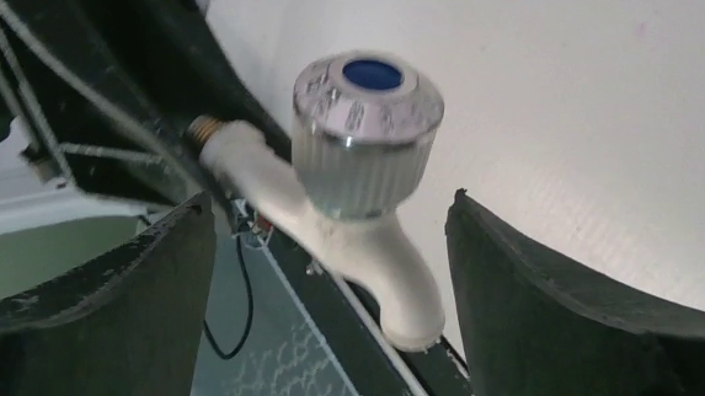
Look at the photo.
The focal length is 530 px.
how wide the knob seen at (x=367, y=102) is in centimeters? A rough figure will do. Answer: 3 centimeters
How far away does the knob seen at (x=367, y=102) sit from the point where this was shot in centimeters? A rough figure will do. Answer: 13 centimeters
